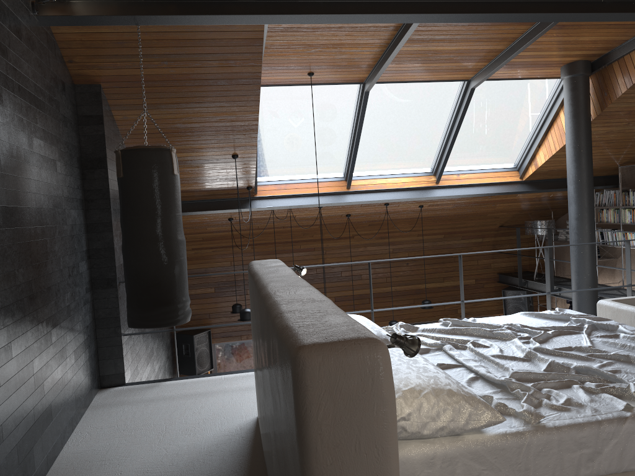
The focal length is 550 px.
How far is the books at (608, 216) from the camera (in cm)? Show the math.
Edge pixels: (597, 215), (619, 215)
Physical size: about 33.4 cm
Size in the image = 619 - 597 = 22 px
Depth = focal length * physical size / size in the image = 550 * 33.4 / 22 = 835.0 cm
